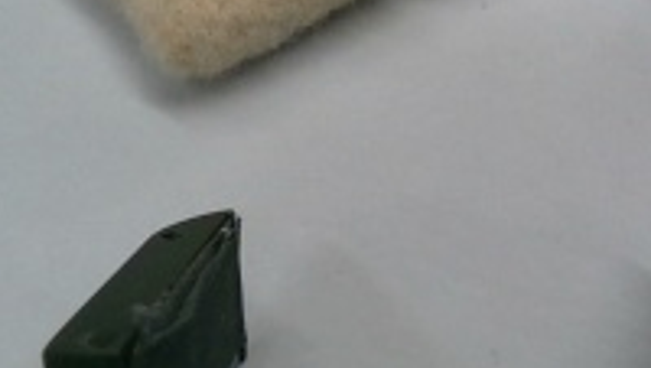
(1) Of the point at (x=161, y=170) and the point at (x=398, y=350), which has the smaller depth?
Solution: The point at (x=398, y=350)
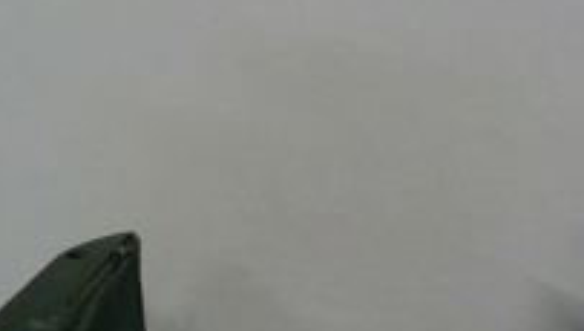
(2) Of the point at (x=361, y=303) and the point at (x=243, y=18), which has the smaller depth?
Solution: The point at (x=361, y=303)
